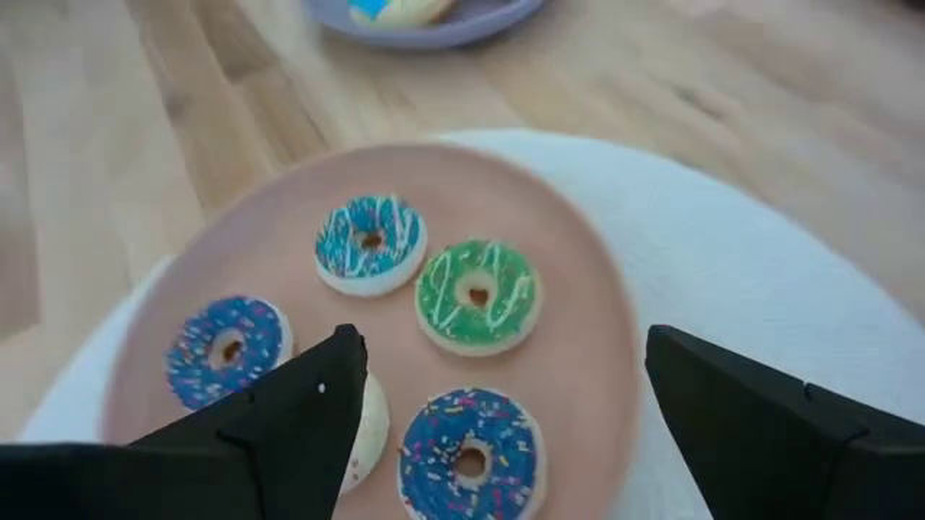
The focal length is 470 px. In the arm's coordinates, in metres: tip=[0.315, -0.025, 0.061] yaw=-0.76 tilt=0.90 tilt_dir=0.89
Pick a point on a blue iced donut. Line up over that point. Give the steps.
Blue iced donut: pixel (473, 426)
Going straight down, the gripper lands at: (507, 409)
Error right in the image ≈ -0.012 m
Error up in the image ≈ -0.006 m
Image right, in the arm's axes = (cos(yaw), sin(yaw)) = (cos(-0.76), sin(-0.76)) = (0.725, -0.689)
Image up, in the arm's axes = (-sin(yaw), cos(yaw)) = (0.689, 0.725)
Move = error right × image right + error up × image up = -0.012 × (0.725, -0.689) + (-0.006) × (0.689, 0.725) = (-0.013, 0.004) m
Target = tip + move = (0.315, -0.025) + (-0.013, 0.004) = (0.302, -0.021) m
Distance to move = √((-0.013)² + 0.004²) = 0.014 m
Lined up already (within 0.02 m)? 0.014 < 0.02, so yes
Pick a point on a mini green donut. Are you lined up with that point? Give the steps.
Mini green donut: pixel (477, 288)
Going straight down, the gripper lands at: (507, 409)
Error right in the image ≈ -0.010 m
Error up in the image ≈ 0.050 m
Image right, in the arm's axes = (cos(yaw), sin(yaw)) = (cos(-0.76), sin(-0.76)) = (0.725, -0.689)
Image up, in the arm's axes = (-sin(yaw), cos(yaw)) = (0.689, 0.725)
Move = error right × image right + error up × image up = -0.010 × (0.725, -0.689) + 0.050 × (0.689, 0.725) = (0.027, 0.043) m
Target = tip + move = (0.315, -0.025) + (0.027, 0.043) = (0.342, 0.018) m
Distance to move = √(0.027² + 0.043²) = 0.051 m
Lined up (within 0.02 m)? 0.051 ≥ 0.02, so no
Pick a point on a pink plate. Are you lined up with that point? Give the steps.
Pink plate: pixel (567, 373)
Going straight down, the gripper lands at: (507, 409)
Error right in the image ≈ 0.023 m
Error up in the image ≈ 0.015 m
Image right, in the arm's axes = (cos(yaw), sin(yaw)) = (cos(-0.76), sin(-0.76)) = (0.725, -0.689)
Image up, in the arm's axes = (-sin(yaw), cos(yaw)) = (0.689, 0.725)
Move = error right × image right + error up × image up = 0.023 × (0.725, -0.689) + 0.015 × (0.689, 0.725) = (0.027, -0.005) m
Target = tip + move = (0.315, -0.025) + (0.027, -0.005) = (0.342, -0.030) m
Distance to move = √(0.027² + (-0.005)²) = 0.027 m
Lined up (within 0.02 m)? 0.027 ≥ 0.02, so no
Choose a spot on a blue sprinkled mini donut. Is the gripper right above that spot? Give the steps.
Blue sprinkled mini donut: pixel (370, 240)
Going straight down, the gripper lands at: (507, 409)
Error right in the image ≈ -0.055 m
Error up in the image ≈ 0.071 m
Image right, in the arm's axes = (cos(yaw), sin(yaw)) = (cos(-0.76), sin(-0.76)) = (0.725, -0.689)
Image up, in the arm's axes = (-sin(yaw), cos(yaw)) = (0.689, 0.725)
Move = error right × image right + error up × image up = -0.055 × (0.725, -0.689) + 0.071 × (0.689, 0.725) = (0.009, 0.089) m
Target = tip + move = (0.315, -0.025) + (0.009, 0.089) = (0.324, 0.064) m
Distance to move = √(0.009² + 0.089²) = 0.089 m
Lined up (within 0.02 m)? 0.089 ≥ 0.02, so no
